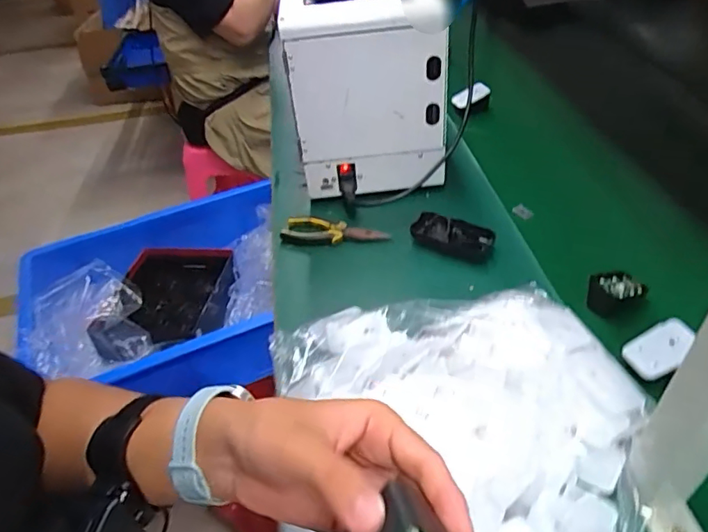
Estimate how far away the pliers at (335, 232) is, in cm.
74.4
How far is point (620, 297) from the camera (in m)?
0.601
